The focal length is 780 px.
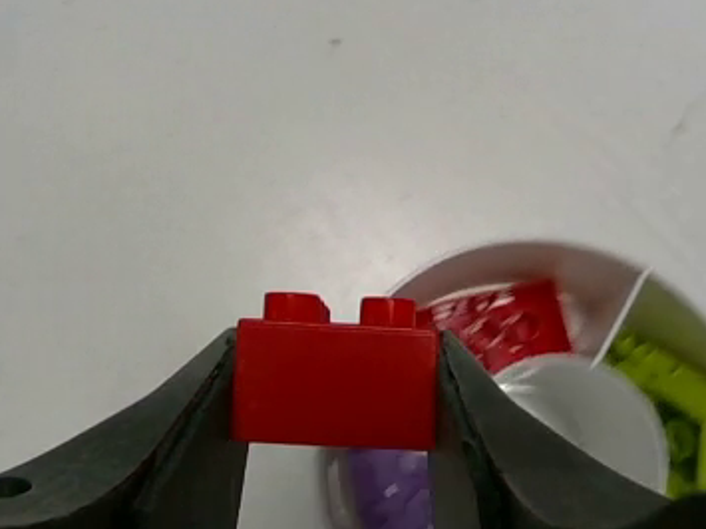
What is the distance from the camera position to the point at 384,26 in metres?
0.391

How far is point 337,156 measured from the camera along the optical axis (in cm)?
37.7

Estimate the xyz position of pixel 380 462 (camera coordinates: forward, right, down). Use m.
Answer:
(0.275, 0.010, 0.070)

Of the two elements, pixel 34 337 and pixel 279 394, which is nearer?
pixel 279 394

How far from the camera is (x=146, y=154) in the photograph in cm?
38.2

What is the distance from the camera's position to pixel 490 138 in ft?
1.230

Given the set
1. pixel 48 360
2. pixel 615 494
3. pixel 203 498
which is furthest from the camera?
pixel 48 360

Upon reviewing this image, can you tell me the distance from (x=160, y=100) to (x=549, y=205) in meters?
0.197

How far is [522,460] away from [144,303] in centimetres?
30.2

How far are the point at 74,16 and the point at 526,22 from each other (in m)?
0.230

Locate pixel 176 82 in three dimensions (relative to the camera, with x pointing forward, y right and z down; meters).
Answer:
(0.390, -0.088, -0.091)

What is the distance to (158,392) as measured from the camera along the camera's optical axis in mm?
111

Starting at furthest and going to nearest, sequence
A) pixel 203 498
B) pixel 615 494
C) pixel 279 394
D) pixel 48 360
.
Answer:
pixel 48 360 → pixel 279 394 → pixel 203 498 → pixel 615 494

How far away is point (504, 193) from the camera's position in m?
0.368

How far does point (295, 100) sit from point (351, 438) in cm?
28.4

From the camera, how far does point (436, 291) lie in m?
0.270

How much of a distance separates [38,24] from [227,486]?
351 mm

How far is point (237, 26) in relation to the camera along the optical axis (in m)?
0.395

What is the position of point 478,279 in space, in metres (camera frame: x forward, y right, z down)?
(0.272, 0.044, 0.005)

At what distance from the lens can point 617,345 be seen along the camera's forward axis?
266 mm

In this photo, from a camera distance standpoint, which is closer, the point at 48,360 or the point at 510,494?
the point at 510,494

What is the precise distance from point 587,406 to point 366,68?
0.214 meters

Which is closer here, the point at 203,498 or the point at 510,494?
the point at 510,494
